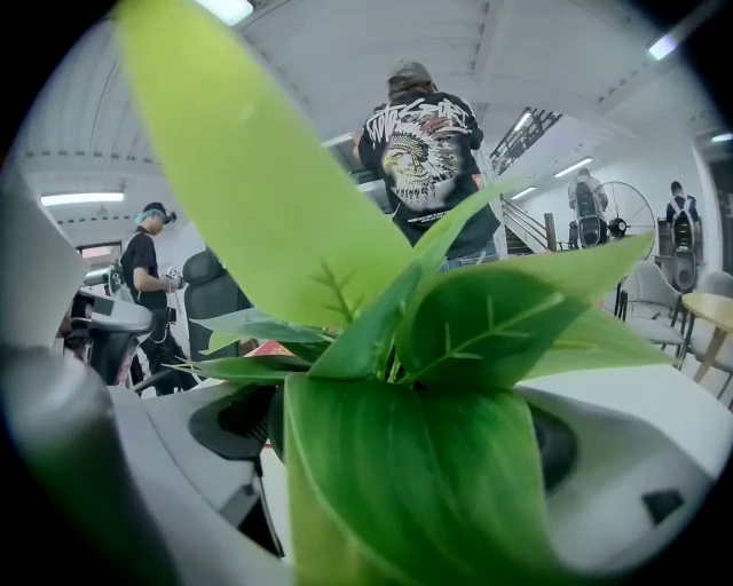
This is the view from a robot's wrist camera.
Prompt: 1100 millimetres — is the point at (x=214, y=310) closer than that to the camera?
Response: yes

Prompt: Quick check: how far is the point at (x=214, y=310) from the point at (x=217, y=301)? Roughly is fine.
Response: roughly 43 millimetres

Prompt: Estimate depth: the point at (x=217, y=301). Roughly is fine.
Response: roughly 618 millimetres

